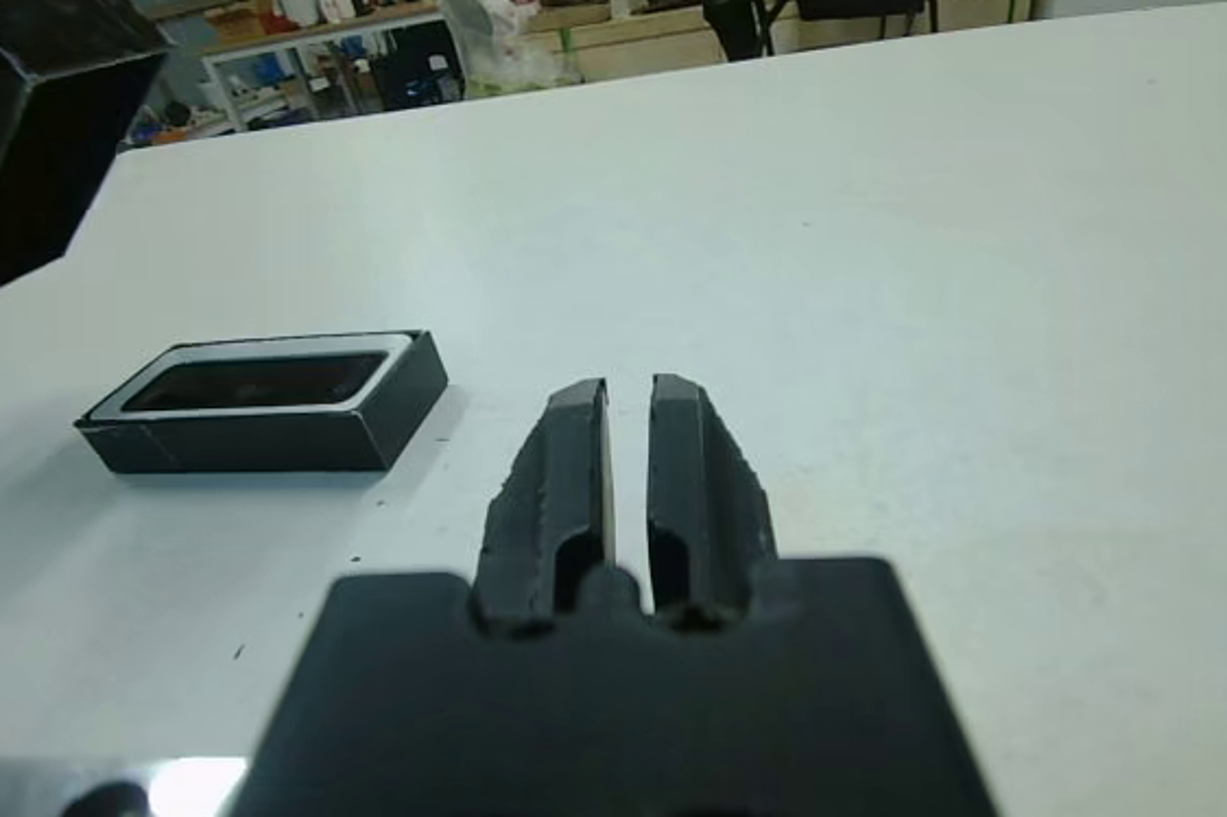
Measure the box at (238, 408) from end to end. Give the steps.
Actual span: about 11.7 cm
Opposite edges: (83, 416), (436, 398)
Span in pixels = sqrt((436 - 83)^2 + (416 - 398)^2) = 353 px
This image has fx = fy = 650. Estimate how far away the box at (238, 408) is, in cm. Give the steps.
Distance from the camera = focal length * actual span / span in pixels = 650 * 11.7 / 353 = 21.5 cm
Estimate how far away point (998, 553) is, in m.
0.15
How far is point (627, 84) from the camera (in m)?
0.61
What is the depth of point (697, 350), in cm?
23.2
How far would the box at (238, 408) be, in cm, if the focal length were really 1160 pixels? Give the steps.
Distance from the camera = focal length * actual span / span in pixels = 1160 * 11.7 / 353 = 38.4 cm
